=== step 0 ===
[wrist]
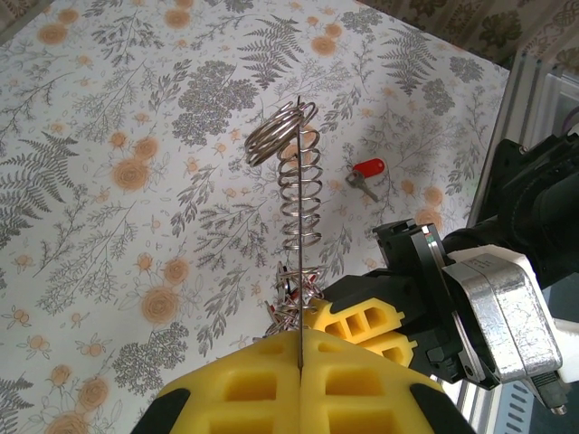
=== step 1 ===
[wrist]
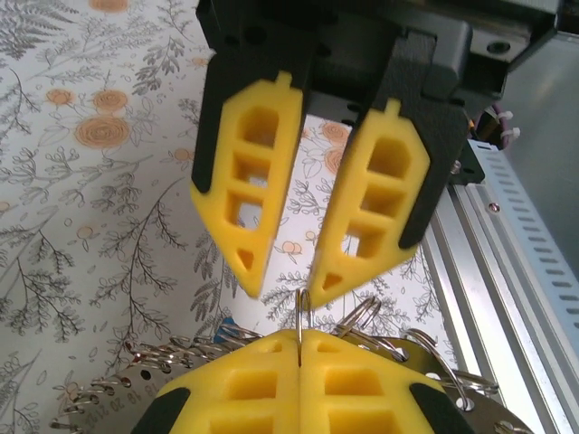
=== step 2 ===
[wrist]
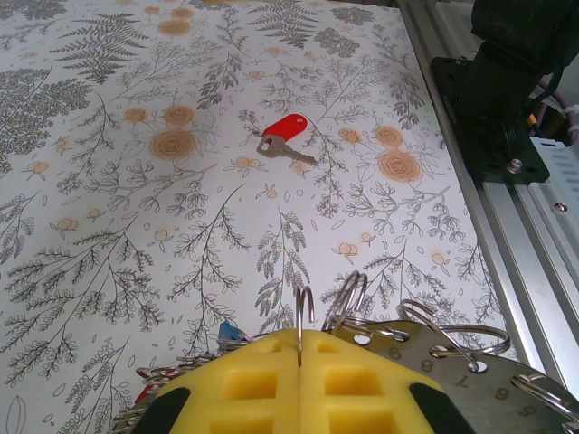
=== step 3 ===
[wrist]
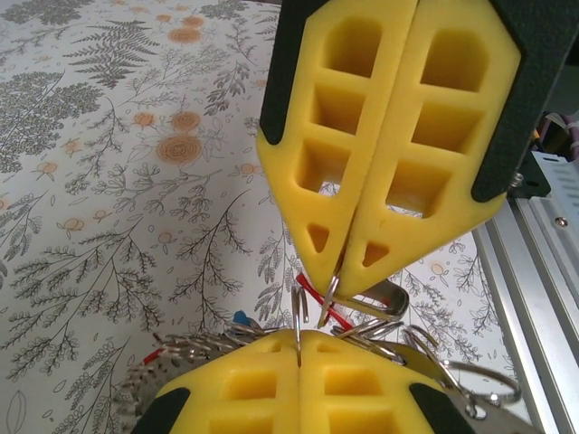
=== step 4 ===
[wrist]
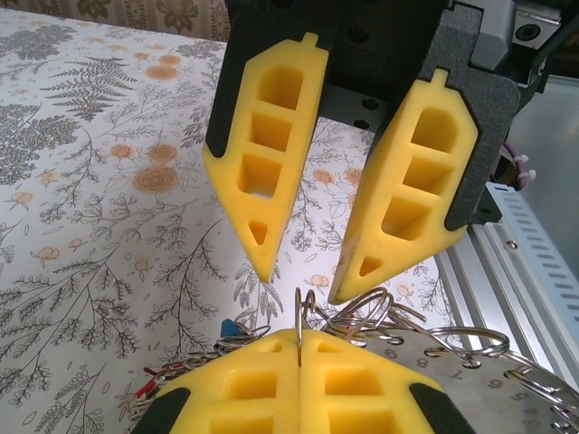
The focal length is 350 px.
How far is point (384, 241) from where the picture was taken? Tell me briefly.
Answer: The depth is 9.2cm.
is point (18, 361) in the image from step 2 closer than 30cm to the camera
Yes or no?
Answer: yes
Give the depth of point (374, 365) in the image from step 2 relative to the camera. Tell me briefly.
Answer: It's roughly 7.1cm from the lens.
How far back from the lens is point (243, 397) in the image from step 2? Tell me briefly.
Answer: 7.4cm or so.
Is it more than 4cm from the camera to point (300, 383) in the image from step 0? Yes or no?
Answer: yes
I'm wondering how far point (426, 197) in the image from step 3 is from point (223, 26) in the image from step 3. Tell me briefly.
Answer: About 48.6cm apart.
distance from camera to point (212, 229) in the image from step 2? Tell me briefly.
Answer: Maybe 25.9cm.
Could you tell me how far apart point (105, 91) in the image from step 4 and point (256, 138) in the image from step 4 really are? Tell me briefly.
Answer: Roughly 40.7cm in a straight line.
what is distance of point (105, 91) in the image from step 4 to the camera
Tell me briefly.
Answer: It's about 41.9cm away.
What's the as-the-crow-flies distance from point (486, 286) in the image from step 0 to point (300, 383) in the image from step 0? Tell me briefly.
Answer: About 10.5cm, straight-line.
